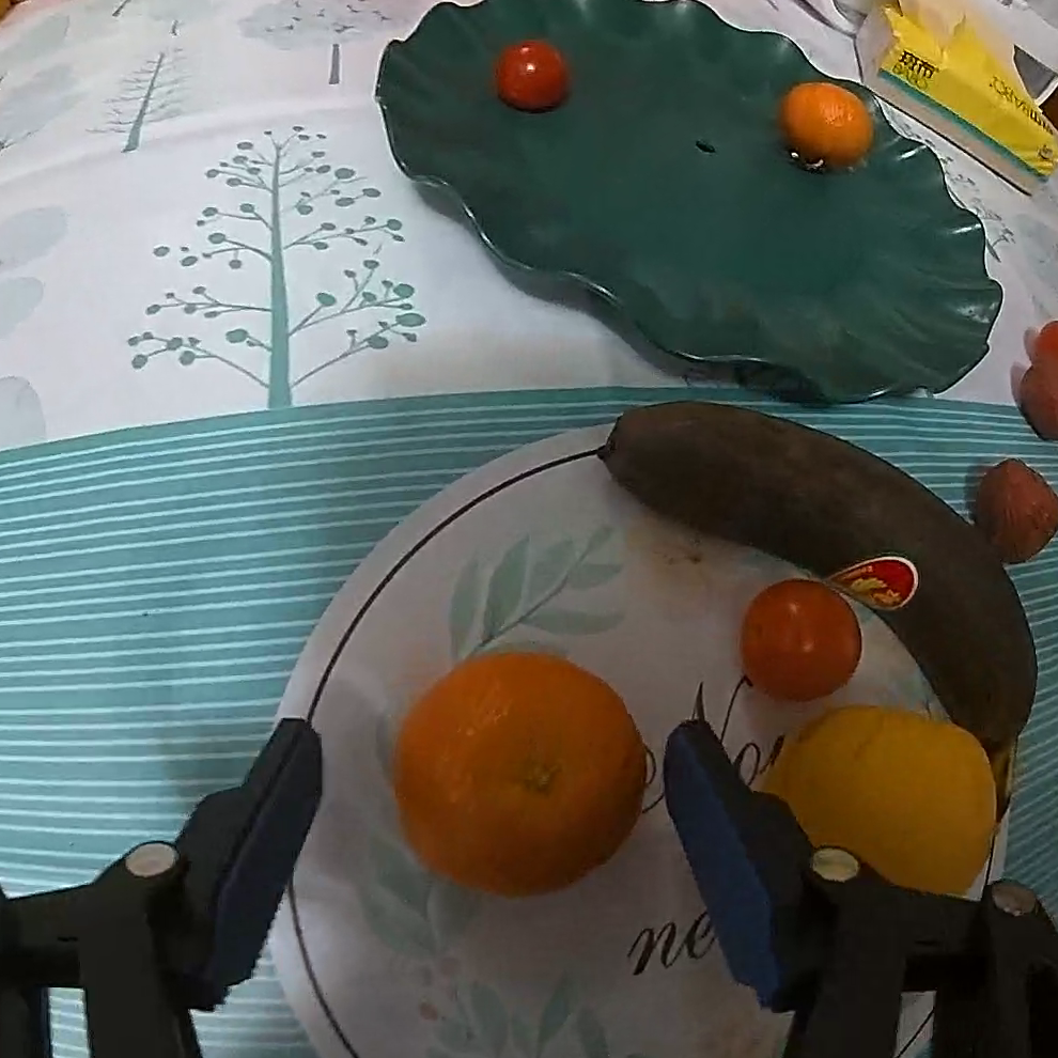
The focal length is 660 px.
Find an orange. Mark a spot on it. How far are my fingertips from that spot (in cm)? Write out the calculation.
Where the fingertips would meet: at (483, 737), depth ≈ 13.1 cm
Orange: at (518, 769), depth ≈ 10.1 cm
Forward = object depth - fingertip depth = 10.1 - 13.1 = -3.0 cm
Right of the fingertips ≈ 0.6 cm
Down from the fingertips ≈ -0.2 cm
Straight-line distance = sqrt(forward^2 + right^2 + down^2) = sqrt((-3.0)^2 + 0.6^2 + (-0.2)^2) = 3.1 cm
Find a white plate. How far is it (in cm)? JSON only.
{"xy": [383, 591], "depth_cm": 14.4}
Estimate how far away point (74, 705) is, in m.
0.13
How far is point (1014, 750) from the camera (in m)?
0.13
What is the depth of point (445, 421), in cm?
15.9
